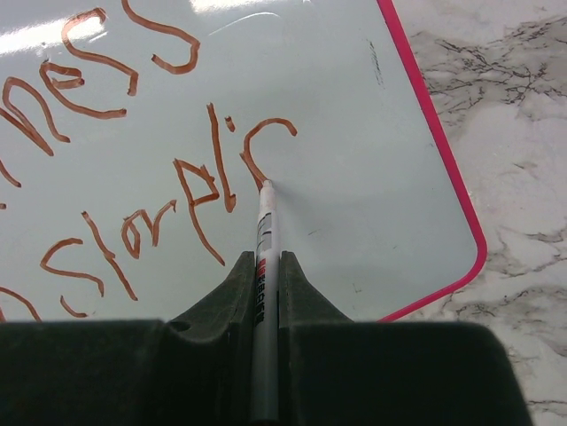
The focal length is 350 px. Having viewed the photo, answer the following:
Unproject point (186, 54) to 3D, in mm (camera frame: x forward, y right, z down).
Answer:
(158, -46, -73)

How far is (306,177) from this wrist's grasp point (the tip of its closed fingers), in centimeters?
5.6

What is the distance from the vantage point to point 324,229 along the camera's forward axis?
19.8 centimetres

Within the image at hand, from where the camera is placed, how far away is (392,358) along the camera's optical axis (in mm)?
33

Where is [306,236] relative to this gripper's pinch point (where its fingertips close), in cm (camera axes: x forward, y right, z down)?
(5.0, 1.8, -0.7)

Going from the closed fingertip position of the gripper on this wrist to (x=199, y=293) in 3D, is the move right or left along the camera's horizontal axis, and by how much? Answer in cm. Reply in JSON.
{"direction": "left", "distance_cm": 4.7}

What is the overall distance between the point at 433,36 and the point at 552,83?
0.299 ft

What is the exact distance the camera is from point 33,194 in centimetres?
18.0

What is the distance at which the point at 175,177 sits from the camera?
18.0cm

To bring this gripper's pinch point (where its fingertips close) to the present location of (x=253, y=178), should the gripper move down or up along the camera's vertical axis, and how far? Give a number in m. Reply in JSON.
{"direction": "up", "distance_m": 0.039}

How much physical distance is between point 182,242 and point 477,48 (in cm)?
25.7

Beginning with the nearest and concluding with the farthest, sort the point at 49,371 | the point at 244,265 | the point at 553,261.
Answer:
the point at 49,371 → the point at 244,265 → the point at 553,261

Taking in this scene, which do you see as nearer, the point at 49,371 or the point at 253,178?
the point at 49,371

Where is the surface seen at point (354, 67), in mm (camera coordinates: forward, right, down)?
(165, 33, -70)

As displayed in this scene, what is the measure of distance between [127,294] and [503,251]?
0.828ft

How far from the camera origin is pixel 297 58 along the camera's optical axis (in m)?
0.162

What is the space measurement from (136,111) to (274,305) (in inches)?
4.92

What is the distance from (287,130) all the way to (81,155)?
0.343 ft

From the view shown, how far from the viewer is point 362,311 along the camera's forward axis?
224 millimetres

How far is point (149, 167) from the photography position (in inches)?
6.98

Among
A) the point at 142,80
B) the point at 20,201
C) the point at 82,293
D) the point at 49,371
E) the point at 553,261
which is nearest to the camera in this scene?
the point at 49,371

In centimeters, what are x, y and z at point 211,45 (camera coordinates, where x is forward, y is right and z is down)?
(15.7, -3.4, -7.7)

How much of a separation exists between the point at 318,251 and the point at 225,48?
0.385 feet

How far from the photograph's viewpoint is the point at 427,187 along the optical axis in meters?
0.192

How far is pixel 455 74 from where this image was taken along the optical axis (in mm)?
263

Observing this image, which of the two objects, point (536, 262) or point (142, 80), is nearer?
point (142, 80)

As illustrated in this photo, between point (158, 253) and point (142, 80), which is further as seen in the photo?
point (158, 253)
